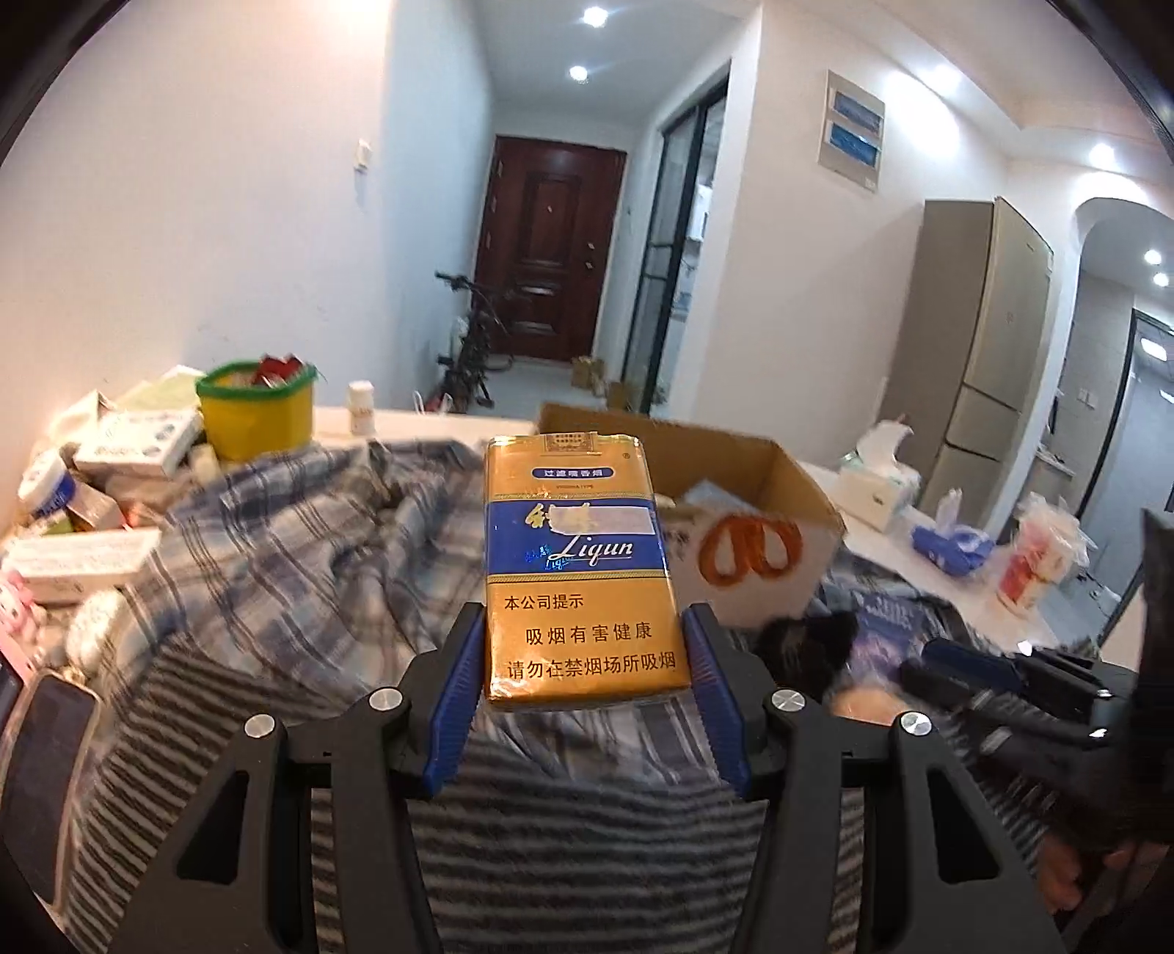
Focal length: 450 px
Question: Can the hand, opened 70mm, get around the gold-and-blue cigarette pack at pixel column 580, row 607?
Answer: Yes.

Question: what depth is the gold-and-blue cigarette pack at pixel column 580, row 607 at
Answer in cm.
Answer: 11.5cm from the camera.

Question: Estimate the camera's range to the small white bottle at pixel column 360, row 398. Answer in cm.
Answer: 48.0cm from the camera.

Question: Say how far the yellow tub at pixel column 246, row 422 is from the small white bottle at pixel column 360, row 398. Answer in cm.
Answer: Looks like 15.0cm.

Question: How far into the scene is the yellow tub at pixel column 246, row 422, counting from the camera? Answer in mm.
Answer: The depth is 358mm.

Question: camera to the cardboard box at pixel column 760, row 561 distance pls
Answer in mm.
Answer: The cardboard box at pixel column 760, row 561 sits about 266mm away.

